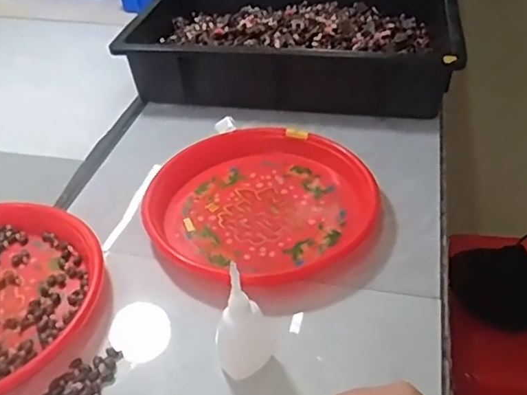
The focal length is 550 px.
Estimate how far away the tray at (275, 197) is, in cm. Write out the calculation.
Opposite edges: (141, 206), (382, 206)
True size ~ 25.9 cm
Size in pixels = 382 - 141 = 241 px
Depth = focal length * true size / size in pixels = 550 * 25.9 / 241 = 59.1 cm
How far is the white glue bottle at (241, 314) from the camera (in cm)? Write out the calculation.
Opposite edges: (230, 264), (252, 375)
True size ~ 9.0 cm
Size in pixels = sqrt((252 - 230)**2 + (375 - 264)**2) = 113 px
Depth = focal length * true size / size in pixels = 550 * 9.0 / 113 = 43.8 cm
